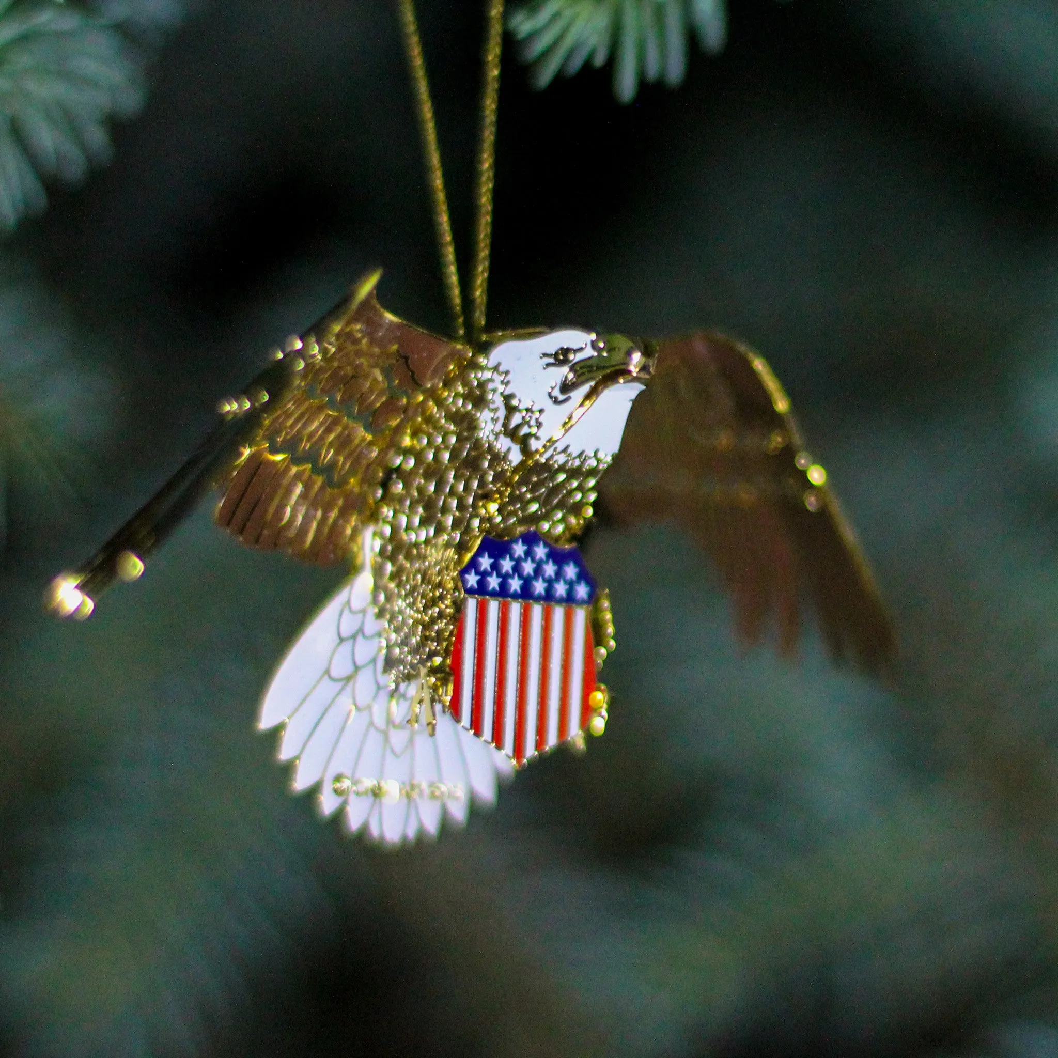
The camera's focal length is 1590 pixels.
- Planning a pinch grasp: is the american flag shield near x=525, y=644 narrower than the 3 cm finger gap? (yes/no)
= Yes.
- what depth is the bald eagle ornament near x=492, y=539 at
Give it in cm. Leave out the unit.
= 13.9
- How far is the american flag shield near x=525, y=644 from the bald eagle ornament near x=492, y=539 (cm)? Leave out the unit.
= 1.0
